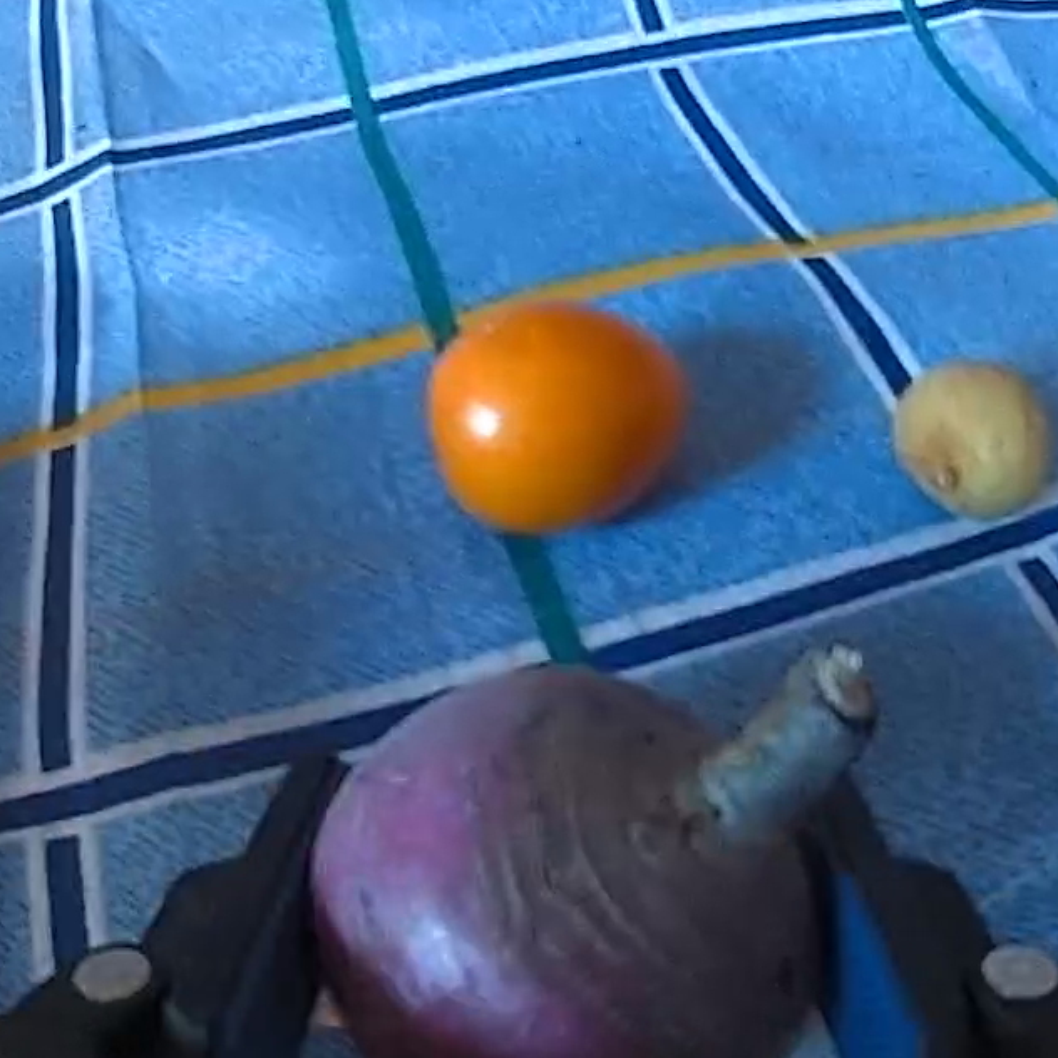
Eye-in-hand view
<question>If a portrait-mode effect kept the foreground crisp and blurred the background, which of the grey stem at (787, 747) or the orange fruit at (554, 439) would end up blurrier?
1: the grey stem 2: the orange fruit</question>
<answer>2</answer>
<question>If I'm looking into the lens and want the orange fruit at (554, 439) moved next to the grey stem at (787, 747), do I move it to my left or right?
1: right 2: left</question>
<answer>2</answer>
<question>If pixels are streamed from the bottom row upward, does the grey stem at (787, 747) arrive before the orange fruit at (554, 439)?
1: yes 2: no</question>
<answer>1</answer>
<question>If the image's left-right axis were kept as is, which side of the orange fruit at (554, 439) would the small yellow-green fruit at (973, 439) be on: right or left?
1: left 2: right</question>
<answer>2</answer>
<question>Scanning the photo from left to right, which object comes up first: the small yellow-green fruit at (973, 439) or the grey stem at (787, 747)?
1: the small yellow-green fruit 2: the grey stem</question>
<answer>2</answer>
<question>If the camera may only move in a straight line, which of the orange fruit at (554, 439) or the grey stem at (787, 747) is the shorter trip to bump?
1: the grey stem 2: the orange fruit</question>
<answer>1</answer>
